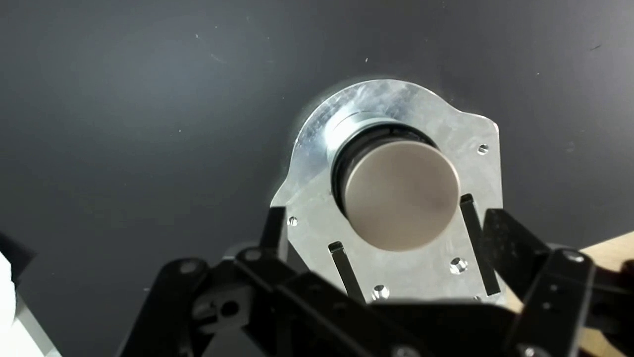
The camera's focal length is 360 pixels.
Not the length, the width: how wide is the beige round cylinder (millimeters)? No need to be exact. approximately 53 mm
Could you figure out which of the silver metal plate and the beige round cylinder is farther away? the silver metal plate
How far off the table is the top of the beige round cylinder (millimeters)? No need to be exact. approximately 138 mm
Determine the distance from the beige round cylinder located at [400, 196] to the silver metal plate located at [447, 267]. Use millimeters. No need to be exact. approximately 176 mm
